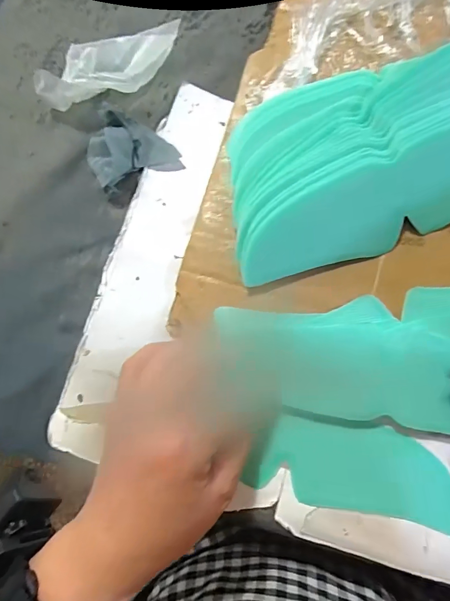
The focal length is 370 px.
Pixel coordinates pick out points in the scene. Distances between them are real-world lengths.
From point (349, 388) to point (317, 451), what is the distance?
50 mm

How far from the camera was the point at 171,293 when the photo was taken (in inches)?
11.27

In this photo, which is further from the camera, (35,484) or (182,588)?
(182,588)

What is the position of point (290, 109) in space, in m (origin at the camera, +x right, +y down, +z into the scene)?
(0.047, -0.137, 0.270)

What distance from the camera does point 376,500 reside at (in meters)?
0.255

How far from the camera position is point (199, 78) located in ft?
1.034

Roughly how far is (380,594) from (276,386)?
210 millimetres

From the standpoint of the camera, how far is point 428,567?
243 millimetres

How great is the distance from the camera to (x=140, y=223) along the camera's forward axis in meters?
0.298

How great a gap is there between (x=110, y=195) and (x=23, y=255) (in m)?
0.082

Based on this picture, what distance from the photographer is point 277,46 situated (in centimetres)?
30.1

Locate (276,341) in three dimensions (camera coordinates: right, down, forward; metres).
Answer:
(0.037, 0.030, 0.269)

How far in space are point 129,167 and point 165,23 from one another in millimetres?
140

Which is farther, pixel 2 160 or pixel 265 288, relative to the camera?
pixel 2 160

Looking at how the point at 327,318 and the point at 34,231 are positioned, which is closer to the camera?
the point at 327,318

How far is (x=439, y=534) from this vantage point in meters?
0.243

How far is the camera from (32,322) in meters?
0.286

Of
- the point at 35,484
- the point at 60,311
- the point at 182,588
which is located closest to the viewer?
the point at 35,484

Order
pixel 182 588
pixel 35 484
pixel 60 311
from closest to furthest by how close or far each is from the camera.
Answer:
1. pixel 35 484
2. pixel 60 311
3. pixel 182 588

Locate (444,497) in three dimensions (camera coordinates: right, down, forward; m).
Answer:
(0.144, 0.129, 0.245)

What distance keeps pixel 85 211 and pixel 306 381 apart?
21.6cm

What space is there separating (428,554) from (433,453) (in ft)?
0.209

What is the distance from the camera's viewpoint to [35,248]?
0.965ft
